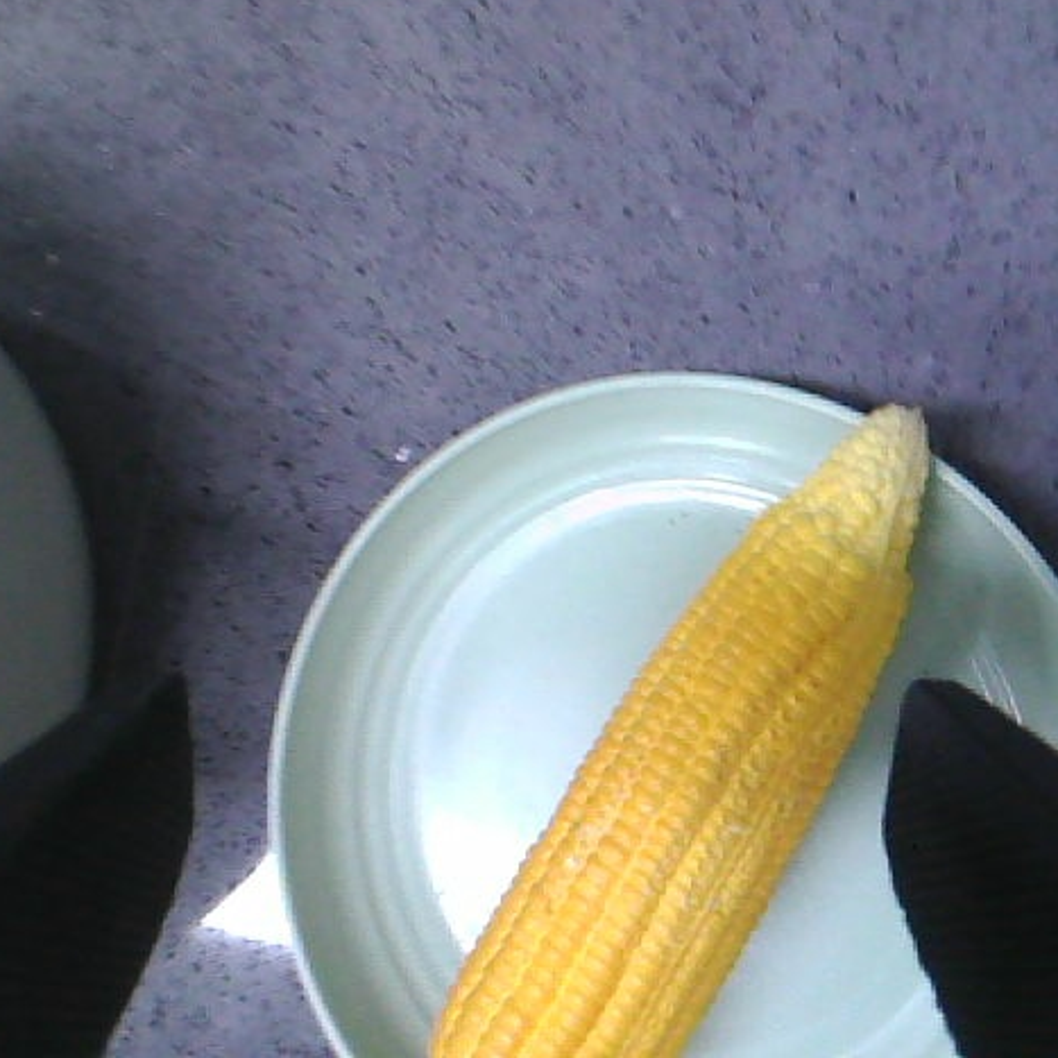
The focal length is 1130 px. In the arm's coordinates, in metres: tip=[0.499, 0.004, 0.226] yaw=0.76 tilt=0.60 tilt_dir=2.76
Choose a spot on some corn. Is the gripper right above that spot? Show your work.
Corn: at (619, 932)
Spot straight below the gripper: (686, 725)
Offset right in the image ≈ -0.012 m
Offset up in the image ≈ -0.037 m
Image right, in the arm's axes = (cos(yaw), sin(yaw)) = (cos(0.76), sin(0.76)) = (0.725, 0.689)
Image up, in the arm's axes = (-sin(yaw), cos(yaw)) = (-0.689, 0.725)
Move = offset right × image right + offset up × image up = -0.012 × (0.725, 0.689) + (-0.037) × (-0.689, 0.725) = (0.017, -0.035) m
Goal = tip + move = (0.499, 0.004) + (0.017, -0.035) = (0.516, -0.031) m
Distance to move = √(0.017² + (-0.035)²) = 0.039 m
Lined up (within 0.02 m)? 0.039 ≥ 0.02, so no
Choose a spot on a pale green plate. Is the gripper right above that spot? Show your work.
Pale green plate: at (483, 626)
Spot straight below the gripper: (686, 725)
Offset right in the image ≈ -0.060 m
Offset up in the image ≈ 0.021 m
Image right, in the arm's axes = (cos(yaw), sin(yaw)) = (cos(0.76), sin(0.76)) = (0.725, 0.689)
Image up, in the arm's axes = (-sin(yaw), cos(yaw)) = (-0.689, 0.725)
Move = offset right × image right + offset up × image up = -0.060 × (0.725, 0.689) + 0.021 × (-0.689, 0.725) = (-0.058, -0.026) m
Goal = tip + move = (0.499, 0.004) + (-0.058, -0.026) = (0.441, -0.022) m
Distance to move = √((-0.058)² + (-0.026)²) = 0.064 m
Lined up (within 0.02 m)? 0.064 ≥ 0.02, so no
